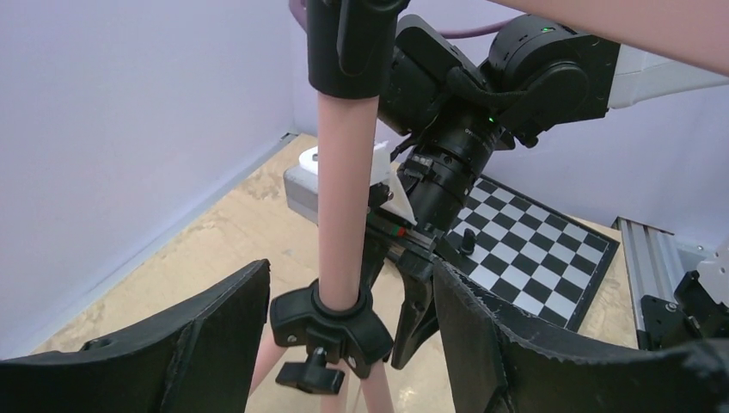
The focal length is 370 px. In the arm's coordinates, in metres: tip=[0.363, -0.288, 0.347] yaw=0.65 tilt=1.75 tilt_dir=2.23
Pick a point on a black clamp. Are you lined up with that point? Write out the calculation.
Black clamp: pixel (330, 333)
Spot straight below the gripper: below the picture
Offset right in the picture: about -0.009 m
Offset up in the picture: about 0.012 m
Picture right, in the arm's axes = (cos(yaw), sin(yaw)) = (cos(0.65), sin(0.65)) = (0.796, 0.605)
Picture up, in the arm's axes = (-sin(yaw), cos(yaw)) = (-0.605, 0.796)
Move = offset right * picture right + offset up * picture up = -0.009 * (0.796, 0.605) + 0.012 * (-0.605, 0.796) = (-0.014, 0.004) m
Target = tip + move = (0.363, -0.288) + (-0.014, 0.004) = (0.349, -0.284) m
Length of the move = sqrt((-0.014)^2 + 0.004^2) = 0.015 m
Lined up (within 0.02 m)? 0.015 < 0.02, so yes
